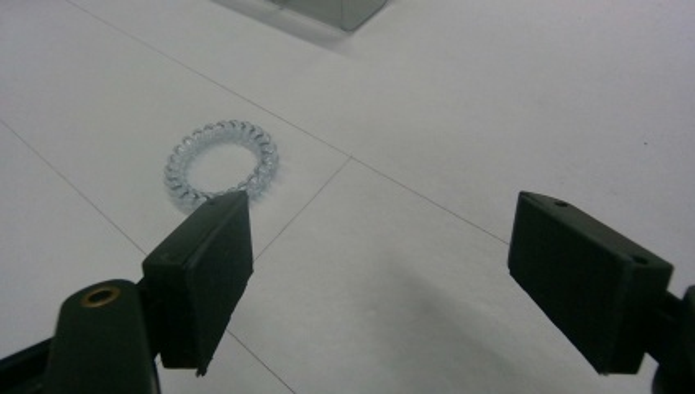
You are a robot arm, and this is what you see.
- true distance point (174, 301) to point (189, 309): 3 millimetres.
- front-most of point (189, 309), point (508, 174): Point (189, 309).
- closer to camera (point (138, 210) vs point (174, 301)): Point (174, 301).
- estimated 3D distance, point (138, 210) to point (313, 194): 82 millimetres.
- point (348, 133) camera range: 184 millimetres.
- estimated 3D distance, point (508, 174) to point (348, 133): 80 millimetres.
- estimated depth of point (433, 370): 123 millimetres.
